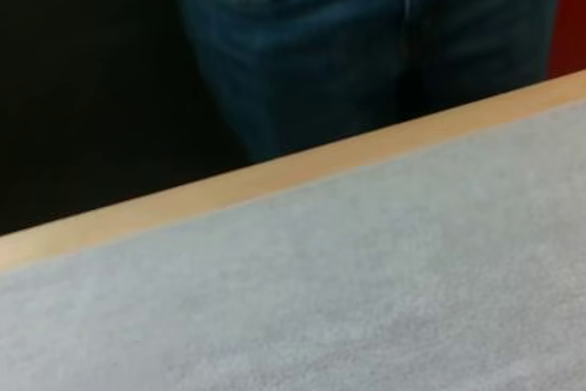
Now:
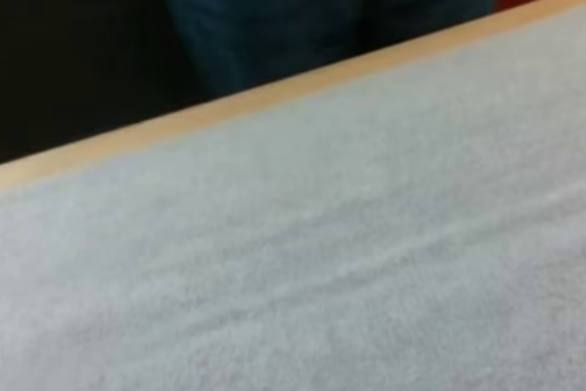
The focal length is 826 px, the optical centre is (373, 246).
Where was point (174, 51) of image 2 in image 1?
[193, 79]
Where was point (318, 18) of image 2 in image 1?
[361, 76]
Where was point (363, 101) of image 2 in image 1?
[412, 183]
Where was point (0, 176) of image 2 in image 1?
[9, 249]
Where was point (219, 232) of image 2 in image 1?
[257, 347]
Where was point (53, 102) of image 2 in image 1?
[61, 130]
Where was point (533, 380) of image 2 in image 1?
out of view
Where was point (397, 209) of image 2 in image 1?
[458, 333]
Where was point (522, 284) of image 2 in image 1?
out of view
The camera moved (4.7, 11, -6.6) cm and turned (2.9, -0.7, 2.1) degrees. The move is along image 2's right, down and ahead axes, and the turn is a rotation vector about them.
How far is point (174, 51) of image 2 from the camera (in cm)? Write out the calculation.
Match in image 1: (193, 79)
Lens distortion: small
With the camera's turn undone = (193, 79) rotated by (-2.9, 0.7, -2.1) degrees = (200, 129)
Parallax in y = 129 - 51 = 78 px
Pixels from centre = 129 - 246 = -117 px
Depth = (focal length * move down - pixels from centre * move ahead) / parallax = (826 * 11 - (-117) * (-6.6)) / 78 = (9086 - 772.2) / 78 = 8313.8 / 78 = 106.6 cm
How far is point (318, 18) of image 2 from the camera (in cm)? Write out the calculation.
Match in image 1: (361, 76)
Lens distortion: small
With the camera's turn undone = (361, 76) rotated by (-2.9, 0.7, -2.1) degrees = (366, 120)
Parallax in y = 120 - 18 = 102 px
Pixels from centre = 120 - 246 = -126 px
Depth = (focal length * move down - pixels from centre * move ahead) / parallax = (826 * 11 - (-126) * (-6.6)) / 102 = (9086 - 831.6) / 102 = 8254.4 / 102 = 80.9 cm
